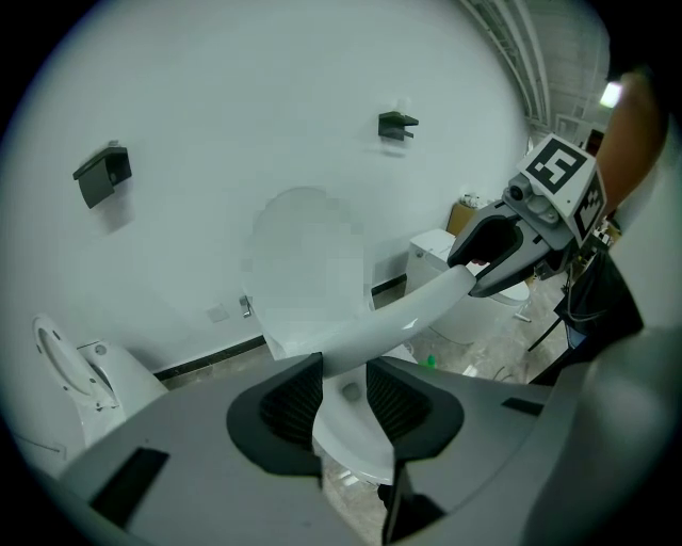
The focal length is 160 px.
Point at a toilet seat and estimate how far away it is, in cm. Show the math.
Position in the image: (416, 304)
Edges: (388, 306), (406, 339)
Span in pixels = √((406 - 388)² + (339 - 306)²) = 38 px
Physical span ≈ 2.8 cm
Distance = focal length · physical span / span in pixels = 160 · 2.8 / 38 = 11.8 cm
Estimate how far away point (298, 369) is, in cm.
7.5
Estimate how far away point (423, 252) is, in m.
0.799
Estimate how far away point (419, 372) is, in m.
0.072
